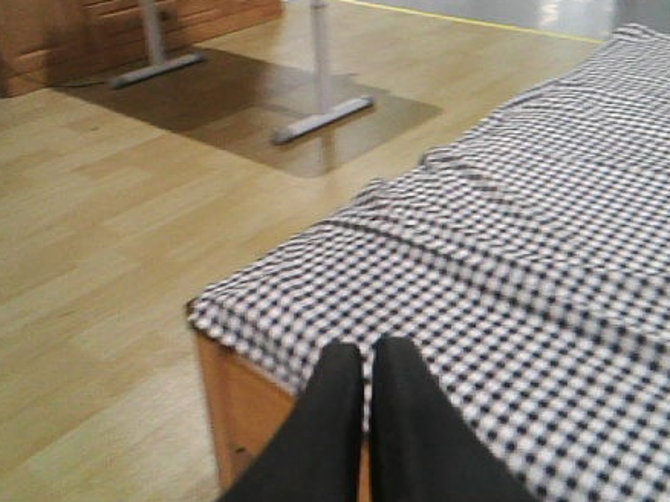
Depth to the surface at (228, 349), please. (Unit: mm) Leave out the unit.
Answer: 973
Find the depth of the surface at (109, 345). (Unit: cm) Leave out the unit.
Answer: 169.2
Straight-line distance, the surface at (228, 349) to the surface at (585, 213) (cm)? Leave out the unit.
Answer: 53.0
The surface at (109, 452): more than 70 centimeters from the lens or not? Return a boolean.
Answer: true
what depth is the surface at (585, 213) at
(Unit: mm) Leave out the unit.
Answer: 1066
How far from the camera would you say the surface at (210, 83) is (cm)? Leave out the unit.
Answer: 320.4
